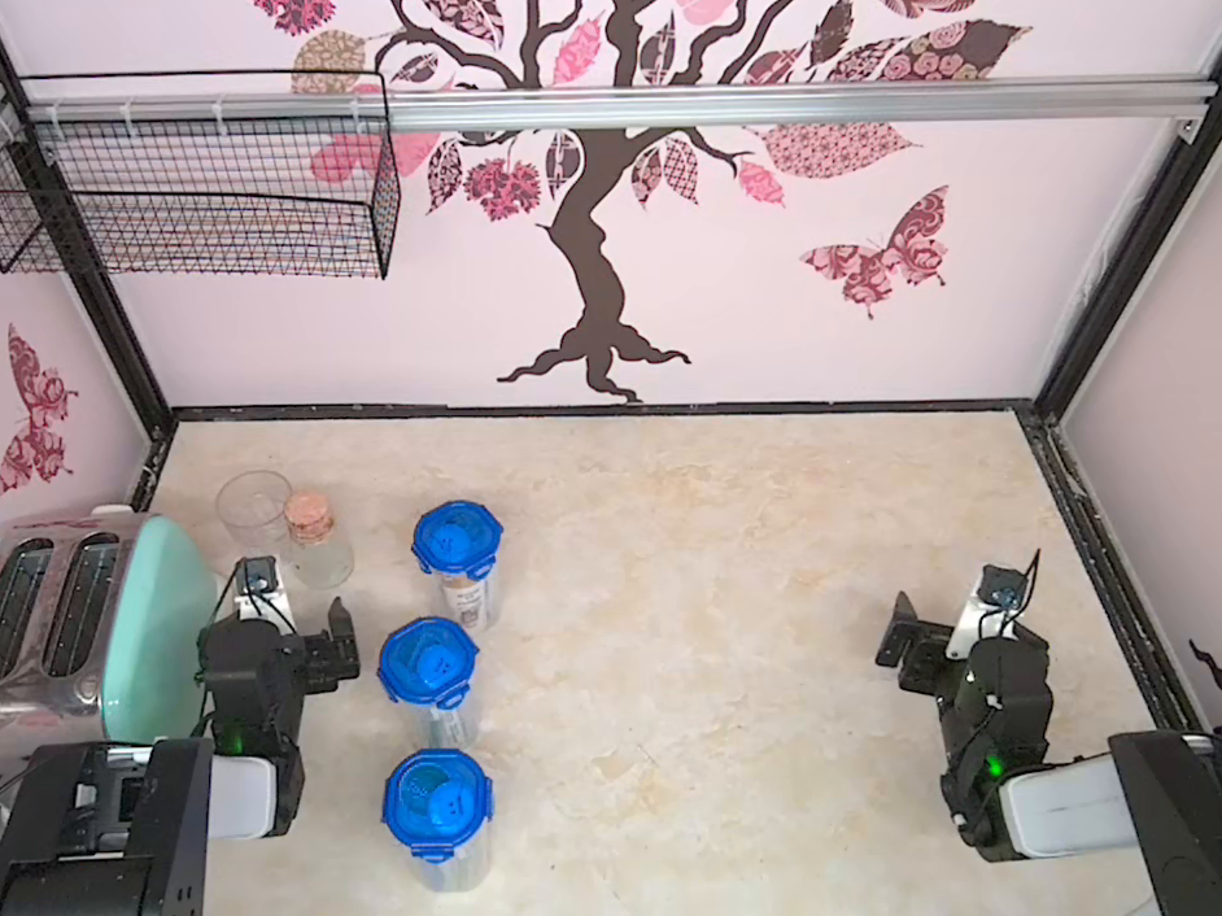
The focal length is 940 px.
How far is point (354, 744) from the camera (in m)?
0.946
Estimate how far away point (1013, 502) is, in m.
1.147
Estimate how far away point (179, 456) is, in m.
1.213
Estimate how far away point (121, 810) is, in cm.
52.6
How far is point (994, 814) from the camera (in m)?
0.705
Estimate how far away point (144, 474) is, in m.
1.242
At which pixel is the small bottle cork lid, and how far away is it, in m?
(310, 517), 0.991 m
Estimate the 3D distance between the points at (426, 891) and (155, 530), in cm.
42.2
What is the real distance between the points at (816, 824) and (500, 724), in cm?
32.1
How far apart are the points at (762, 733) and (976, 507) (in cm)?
42.0
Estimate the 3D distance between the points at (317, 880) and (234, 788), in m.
0.282
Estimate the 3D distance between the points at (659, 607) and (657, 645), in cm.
4.9
